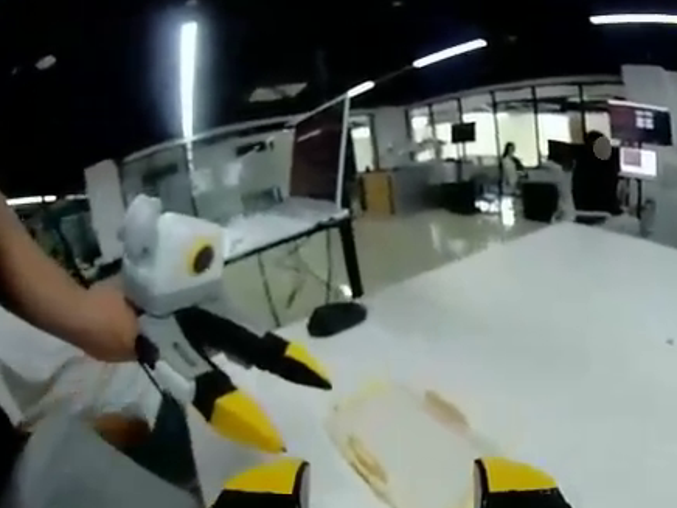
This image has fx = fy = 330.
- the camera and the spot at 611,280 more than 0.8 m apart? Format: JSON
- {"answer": false}
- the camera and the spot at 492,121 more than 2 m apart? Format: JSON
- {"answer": true}
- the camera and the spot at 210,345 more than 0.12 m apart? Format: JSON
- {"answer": true}
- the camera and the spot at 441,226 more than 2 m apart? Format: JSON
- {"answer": true}
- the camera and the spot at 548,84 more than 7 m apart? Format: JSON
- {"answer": false}
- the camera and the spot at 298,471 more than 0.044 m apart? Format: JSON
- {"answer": true}
